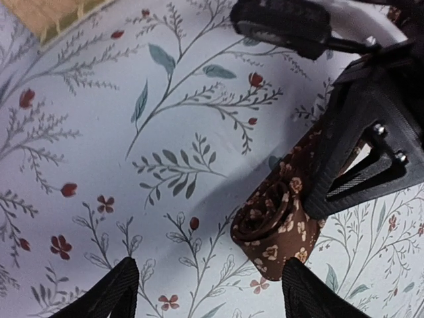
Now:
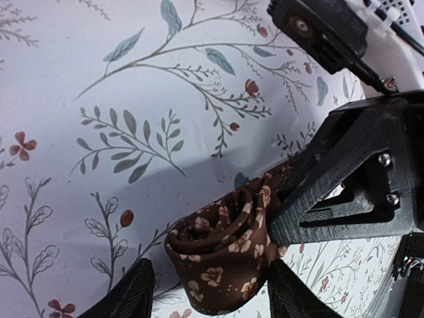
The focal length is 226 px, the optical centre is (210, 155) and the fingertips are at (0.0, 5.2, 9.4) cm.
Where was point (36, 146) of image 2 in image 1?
[114, 200]
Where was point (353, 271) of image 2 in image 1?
[423, 201]
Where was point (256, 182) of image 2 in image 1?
[288, 162]
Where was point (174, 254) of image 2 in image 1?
[240, 242]
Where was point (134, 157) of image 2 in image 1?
[183, 179]
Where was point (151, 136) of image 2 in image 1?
[189, 159]
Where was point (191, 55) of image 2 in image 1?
[193, 81]
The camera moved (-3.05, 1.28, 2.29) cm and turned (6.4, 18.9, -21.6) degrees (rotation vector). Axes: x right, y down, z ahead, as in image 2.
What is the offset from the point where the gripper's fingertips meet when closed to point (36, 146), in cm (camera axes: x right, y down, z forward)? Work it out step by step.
Match in image 1: (114, 200)
Lens distortion: too large to triangulate
Depth by eye ≈ 7.5 cm
Right of the camera ≈ -7.2 cm
Down from the camera ≈ -0.4 cm
Offset = (right, down, depth) - fingertips = (-7.2, -0.4, 7.5) - (0.0, 5.2, 9.4) = (-7.2, -5.6, -1.9) cm
Would the fingertips close on that exact spot? no
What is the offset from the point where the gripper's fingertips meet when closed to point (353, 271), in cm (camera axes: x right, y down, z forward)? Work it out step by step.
Match in image 1: (423, 201)
Lens distortion: too large to triangulate
Depth by eye ≈ 20.9 cm
Right of the camera ≈ 17.2 cm
Down from the camera ≈ 13.8 cm
Offset = (right, down, depth) - fingertips = (17.2, 13.8, 20.9) - (0.0, 5.2, 9.4) = (17.2, 8.6, 11.5) cm
Would the fingertips close on that exact spot? no
